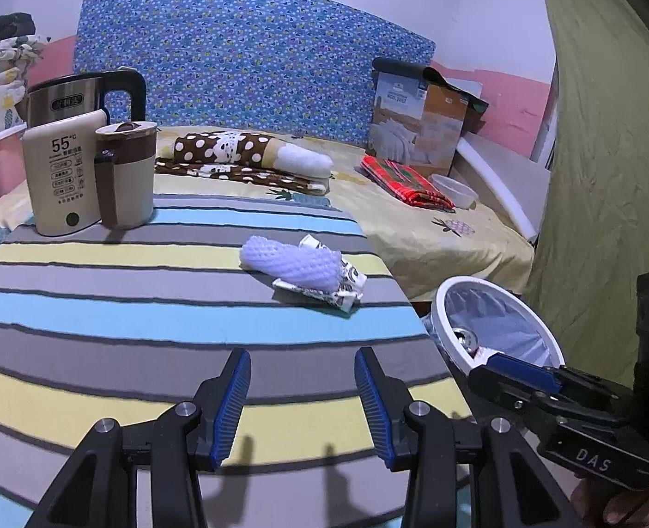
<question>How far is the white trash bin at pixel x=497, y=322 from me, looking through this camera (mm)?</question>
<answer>The camera is 420mm from the white trash bin at pixel x=497, y=322.</answer>
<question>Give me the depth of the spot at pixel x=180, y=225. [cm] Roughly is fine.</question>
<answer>Looks like 35cm.</answer>
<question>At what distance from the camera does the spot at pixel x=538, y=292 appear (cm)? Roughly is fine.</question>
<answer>Its depth is about 87cm.</answer>
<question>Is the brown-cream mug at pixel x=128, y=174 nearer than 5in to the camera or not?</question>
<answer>nope</answer>
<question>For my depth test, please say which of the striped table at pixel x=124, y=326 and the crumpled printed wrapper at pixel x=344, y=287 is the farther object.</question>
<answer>Farther: the crumpled printed wrapper</answer>
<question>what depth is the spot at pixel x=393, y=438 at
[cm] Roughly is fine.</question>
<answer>Roughly 7cm from the viewpoint.</answer>
